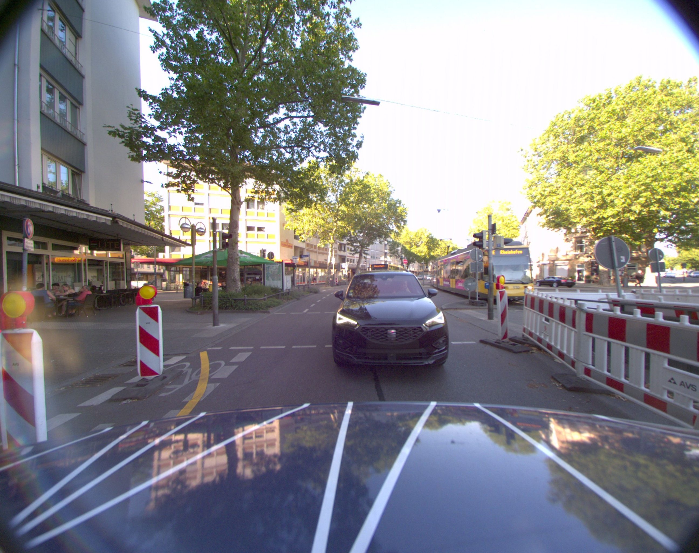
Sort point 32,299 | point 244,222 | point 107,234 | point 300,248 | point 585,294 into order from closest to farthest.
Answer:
1. point 32,299
2. point 107,234
3. point 585,294
4. point 244,222
5. point 300,248

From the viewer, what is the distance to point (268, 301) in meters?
11.4

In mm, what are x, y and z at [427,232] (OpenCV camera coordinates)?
(24265, -14751, 77450)

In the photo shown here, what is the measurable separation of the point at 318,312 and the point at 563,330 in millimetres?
8605

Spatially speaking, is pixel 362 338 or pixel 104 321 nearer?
pixel 362 338

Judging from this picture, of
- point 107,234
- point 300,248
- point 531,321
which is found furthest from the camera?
point 300,248

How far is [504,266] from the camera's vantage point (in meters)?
12.7

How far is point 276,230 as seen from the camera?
3213cm

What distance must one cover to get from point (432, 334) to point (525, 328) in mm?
2864

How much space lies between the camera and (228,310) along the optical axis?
1026cm

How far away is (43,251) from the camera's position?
990 centimetres

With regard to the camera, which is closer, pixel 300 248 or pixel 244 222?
pixel 244 222

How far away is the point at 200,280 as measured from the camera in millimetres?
37188

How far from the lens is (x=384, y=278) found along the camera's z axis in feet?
17.6

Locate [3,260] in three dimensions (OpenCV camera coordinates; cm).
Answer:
(-1142, -62, 808)

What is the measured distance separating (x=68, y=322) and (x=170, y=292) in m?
20.6

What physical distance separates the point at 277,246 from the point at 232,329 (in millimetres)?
25860

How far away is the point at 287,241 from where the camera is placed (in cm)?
3429

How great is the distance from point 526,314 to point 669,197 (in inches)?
1213

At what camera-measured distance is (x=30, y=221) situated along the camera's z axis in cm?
806

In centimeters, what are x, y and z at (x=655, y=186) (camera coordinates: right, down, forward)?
(2567, -784, 2070)

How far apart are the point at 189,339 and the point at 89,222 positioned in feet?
17.5
